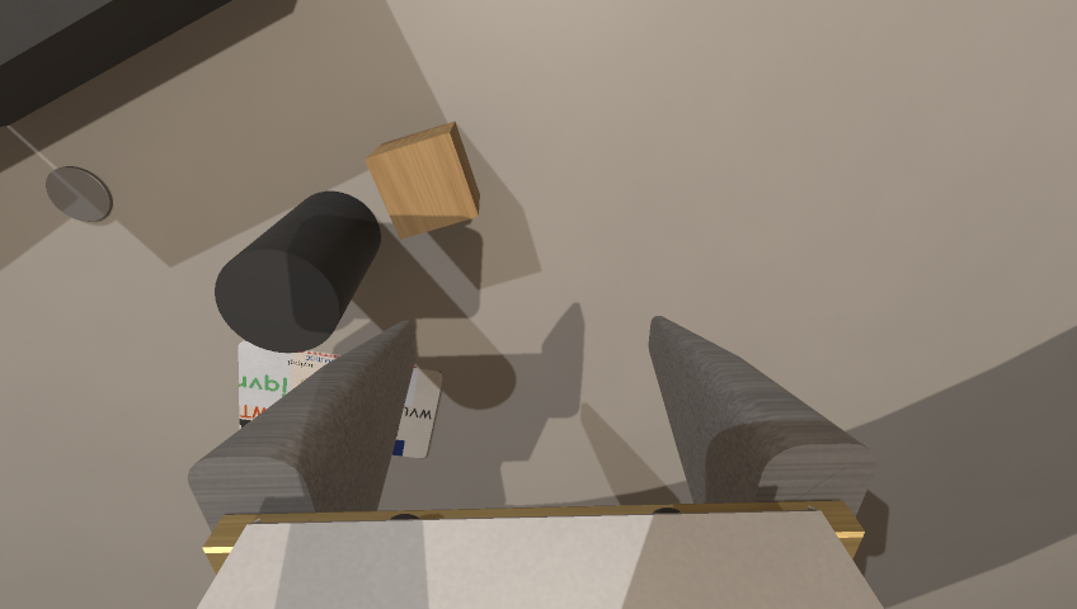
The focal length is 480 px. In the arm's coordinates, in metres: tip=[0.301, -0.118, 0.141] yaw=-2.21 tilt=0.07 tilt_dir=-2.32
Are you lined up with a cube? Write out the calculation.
Cube: pixel (426, 180)
Where the gripper would land: (518, 240)
Gap right in the picture ~ -0.029 m
Gap up in the picture ~ 0.031 m
Picture right, in the arm's axes = (cos(yaw), sin(yaw)) = (cos(-2.21), sin(-2.21)) = (-0.597, -0.803)
Picture up, in the arm's axes = (-sin(yaw), cos(yaw)) = (0.803, -0.597)
Move = gap right * picture right + gap up * picture up = -0.029 * (-0.597, -0.803) + 0.031 * (0.803, -0.597) = (0.042, 0.005) m
Goal = tip + move = (0.301, -0.118) + (0.042, 0.005) = (0.343, -0.113) m
Distance to move = sqrt(0.042**2 + 0.005**2) = 0.042 m
Lined up (within 0.02 m)? 0.042 >= 0.02, so no
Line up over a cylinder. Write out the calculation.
Cylinder: pixel (300, 274)
Where the gripper would land: (518, 240)
Gap right in the picture ~ -0.061 m
Gap up in the picture ~ 0.015 m, ignoring height (the point only appears below the landing spot because of the viewpoint)
Picture right, in the arm's axes = (cos(yaw), sin(yaw)) = (cos(-2.21), sin(-2.21)) = (-0.597, -0.803)
Picture up, in the arm's axes = (-sin(yaw), cos(yaw)) = (0.803, -0.597)
Move = gap right * picture right + gap up * picture up = -0.061 * (-0.597, -0.803) + 0.015 * (0.803, -0.597) = (0.048, 0.040) m
Goal = tip + move = (0.301, -0.118) + (0.048, 0.040) = (0.349, -0.078) m
Distance to move = sqrt(0.048**2 + 0.040**2) = 0.062 m
Lined up before moving (within 0.02 m)? 0.062 >= 0.02, so no
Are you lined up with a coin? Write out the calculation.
Coin: pixel (79, 193)
Where the gripper would land: (518, 240)
Gap right in the picture ~ -0.152 m
Gap up in the picture ~ 0.024 m
Picture right, in the arm's axes = (cos(yaw), sin(yaw)) = (cos(-2.21), sin(-2.21)) = (-0.597, -0.803)
Picture up, in the arm's axes = (-sin(yaw), cos(yaw)) = (0.803, -0.597)
Move = gap right * picture right + gap up * picture up = -0.152 * (-0.597, -0.803) + 0.024 * (0.803, -0.597) = (0.110, 0.108) m
Goal = tip + move = (0.301, -0.118) + (0.110, 0.108) = (0.411, -0.010) m
Distance to move = sqrt(0.110**2 + 0.108**2) = 0.154 m
Lined up (within 0.02 m)? 0.154 >= 0.02, so no
